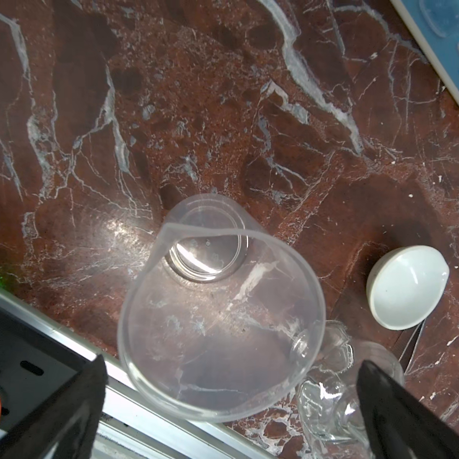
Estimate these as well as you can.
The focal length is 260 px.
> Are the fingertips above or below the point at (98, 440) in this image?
above
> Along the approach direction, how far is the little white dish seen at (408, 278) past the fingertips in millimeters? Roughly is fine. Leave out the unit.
100
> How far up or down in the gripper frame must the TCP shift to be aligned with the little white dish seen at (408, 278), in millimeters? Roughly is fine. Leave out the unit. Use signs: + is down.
35
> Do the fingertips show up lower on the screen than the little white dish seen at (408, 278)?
yes
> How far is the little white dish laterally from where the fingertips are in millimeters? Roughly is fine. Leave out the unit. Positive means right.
142
